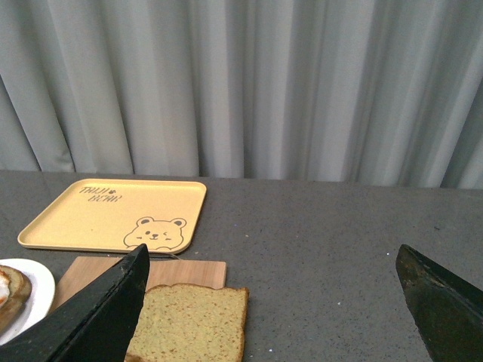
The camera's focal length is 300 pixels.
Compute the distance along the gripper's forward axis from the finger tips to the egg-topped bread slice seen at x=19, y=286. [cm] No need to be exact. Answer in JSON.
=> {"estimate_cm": 20}
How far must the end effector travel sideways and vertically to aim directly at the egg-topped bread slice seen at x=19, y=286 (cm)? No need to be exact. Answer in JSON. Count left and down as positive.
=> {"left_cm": 31, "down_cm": 25}
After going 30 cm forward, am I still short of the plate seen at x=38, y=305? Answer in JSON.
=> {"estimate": false}
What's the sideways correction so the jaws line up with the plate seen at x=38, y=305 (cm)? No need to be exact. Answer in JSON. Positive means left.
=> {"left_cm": 28}
